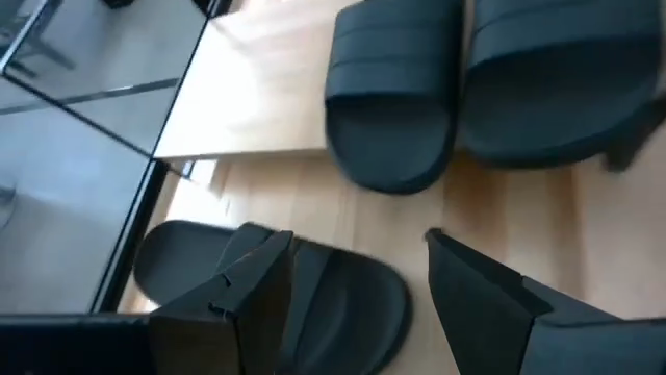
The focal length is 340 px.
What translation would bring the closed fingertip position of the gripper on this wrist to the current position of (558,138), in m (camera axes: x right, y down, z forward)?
(0.102, -0.046, 0.059)

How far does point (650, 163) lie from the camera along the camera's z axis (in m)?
0.222

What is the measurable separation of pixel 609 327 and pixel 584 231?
221 mm

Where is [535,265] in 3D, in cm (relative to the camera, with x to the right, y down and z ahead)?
(13.4, 5.0, 22.5)

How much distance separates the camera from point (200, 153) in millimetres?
332

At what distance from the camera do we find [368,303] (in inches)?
9.03

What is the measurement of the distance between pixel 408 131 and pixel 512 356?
0.169 metres

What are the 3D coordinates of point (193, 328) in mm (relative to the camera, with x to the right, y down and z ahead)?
(-19, 19, 46)

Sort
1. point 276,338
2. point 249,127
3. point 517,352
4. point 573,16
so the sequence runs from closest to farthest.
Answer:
point 517,352, point 276,338, point 573,16, point 249,127

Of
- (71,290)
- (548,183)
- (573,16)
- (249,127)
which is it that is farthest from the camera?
(71,290)

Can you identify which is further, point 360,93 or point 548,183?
point 548,183

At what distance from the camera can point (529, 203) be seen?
24.1cm

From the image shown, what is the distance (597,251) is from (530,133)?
10.3 cm

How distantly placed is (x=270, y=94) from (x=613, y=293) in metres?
0.307

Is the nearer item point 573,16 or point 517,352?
point 517,352

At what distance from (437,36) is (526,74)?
0.056m

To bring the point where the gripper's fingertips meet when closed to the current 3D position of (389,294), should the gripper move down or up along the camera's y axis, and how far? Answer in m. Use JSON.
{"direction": "down", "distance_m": 0.051}

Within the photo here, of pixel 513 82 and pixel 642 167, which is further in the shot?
pixel 642 167

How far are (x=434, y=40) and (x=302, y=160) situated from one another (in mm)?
172

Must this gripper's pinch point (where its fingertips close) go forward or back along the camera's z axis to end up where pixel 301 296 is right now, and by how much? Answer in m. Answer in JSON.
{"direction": "forward", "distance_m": 0.104}

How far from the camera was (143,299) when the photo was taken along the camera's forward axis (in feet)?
1.107

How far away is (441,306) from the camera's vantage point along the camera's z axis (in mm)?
91

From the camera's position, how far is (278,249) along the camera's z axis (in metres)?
0.090

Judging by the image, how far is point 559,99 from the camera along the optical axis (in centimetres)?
17.4

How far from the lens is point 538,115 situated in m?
0.177

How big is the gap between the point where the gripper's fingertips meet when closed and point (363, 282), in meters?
0.132

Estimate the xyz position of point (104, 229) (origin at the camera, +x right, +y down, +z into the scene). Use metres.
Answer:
(-1.319, 0.223, 1.911)
